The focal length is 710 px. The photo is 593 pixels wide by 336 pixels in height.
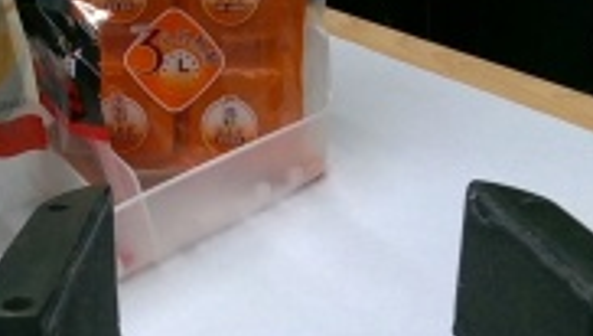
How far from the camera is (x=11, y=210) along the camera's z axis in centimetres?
45.0

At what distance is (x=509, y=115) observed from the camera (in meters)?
0.50

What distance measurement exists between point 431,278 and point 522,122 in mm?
173

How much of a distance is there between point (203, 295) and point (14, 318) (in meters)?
0.31

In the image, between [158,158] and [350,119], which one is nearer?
[158,158]

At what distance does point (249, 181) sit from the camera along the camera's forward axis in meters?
0.41

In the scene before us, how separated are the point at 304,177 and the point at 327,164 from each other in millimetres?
31

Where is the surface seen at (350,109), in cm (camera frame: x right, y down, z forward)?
(3.8, -4.3, 53.3)

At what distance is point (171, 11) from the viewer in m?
0.42

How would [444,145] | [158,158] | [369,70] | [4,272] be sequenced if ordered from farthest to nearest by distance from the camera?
[369,70] → [444,145] → [158,158] → [4,272]

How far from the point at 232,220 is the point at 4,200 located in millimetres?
158

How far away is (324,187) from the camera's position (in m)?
0.45

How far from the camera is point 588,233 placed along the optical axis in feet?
0.29

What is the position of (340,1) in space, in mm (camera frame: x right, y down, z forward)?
(93, -367, 1594)

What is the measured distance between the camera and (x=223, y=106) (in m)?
0.43

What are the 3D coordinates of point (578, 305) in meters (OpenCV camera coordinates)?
(0.029, 0.014, 0.075)

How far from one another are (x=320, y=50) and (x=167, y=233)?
0.14m

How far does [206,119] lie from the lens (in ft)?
1.42

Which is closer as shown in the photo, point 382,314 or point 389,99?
point 382,314

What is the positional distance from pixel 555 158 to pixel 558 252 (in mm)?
393

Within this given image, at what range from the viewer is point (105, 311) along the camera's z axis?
9.2 cm

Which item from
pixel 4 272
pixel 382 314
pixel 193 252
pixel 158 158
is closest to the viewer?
pixel 4 272

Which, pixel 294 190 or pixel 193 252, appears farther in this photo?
pixel 294 190
